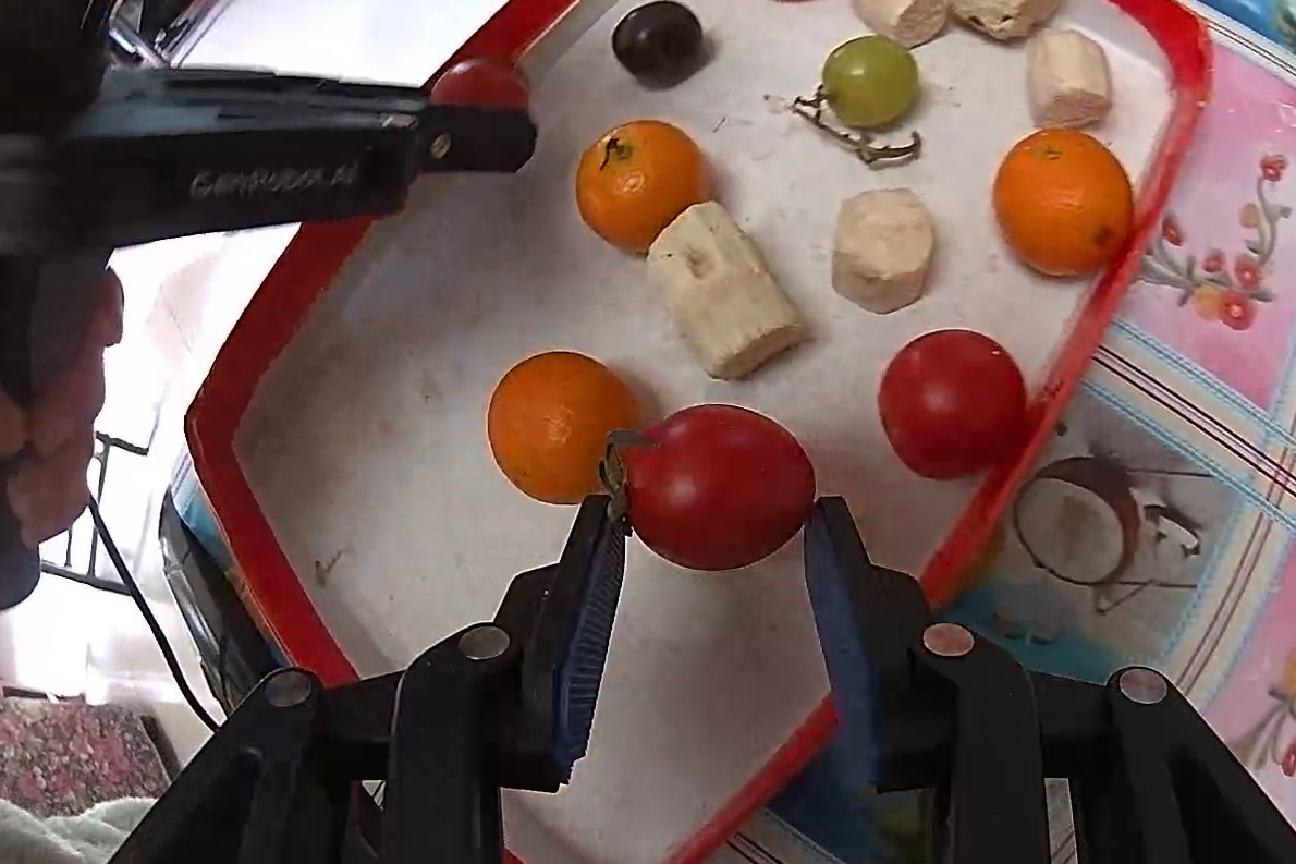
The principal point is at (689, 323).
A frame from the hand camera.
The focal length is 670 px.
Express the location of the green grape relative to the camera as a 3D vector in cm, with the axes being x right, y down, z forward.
4.3, -7.0, 16.8
